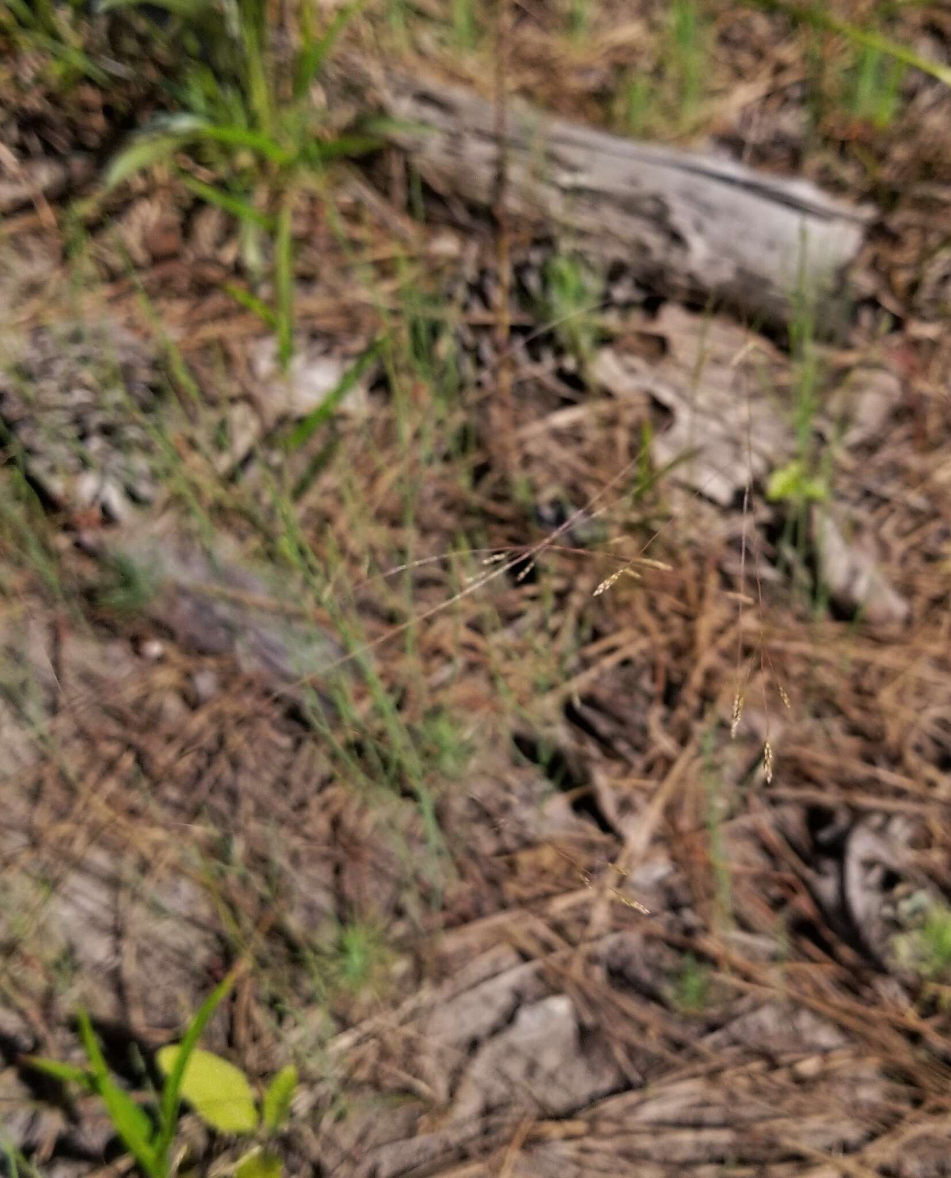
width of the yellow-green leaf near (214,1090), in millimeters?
25 millimeters

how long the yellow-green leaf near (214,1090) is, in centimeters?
5.0 centimeters

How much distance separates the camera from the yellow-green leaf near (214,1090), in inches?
25.3 inches

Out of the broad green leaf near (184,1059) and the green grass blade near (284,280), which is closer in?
the broad green leaf

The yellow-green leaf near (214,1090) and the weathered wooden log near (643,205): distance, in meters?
0.538 meters

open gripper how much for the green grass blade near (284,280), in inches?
0.4 inches

